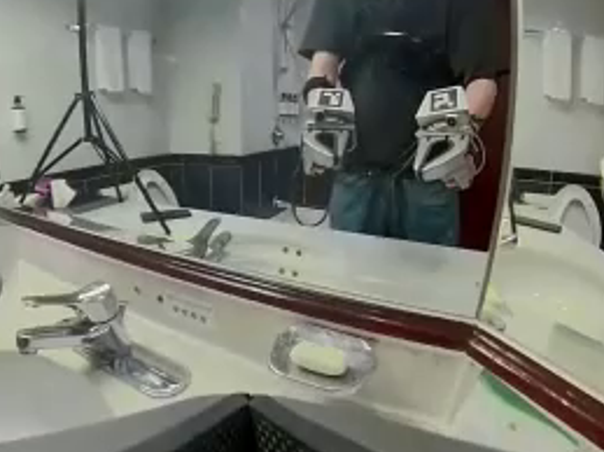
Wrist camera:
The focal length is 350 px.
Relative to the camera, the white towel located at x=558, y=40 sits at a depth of 1.417 m.
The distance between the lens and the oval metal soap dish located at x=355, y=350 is 0.349 m.
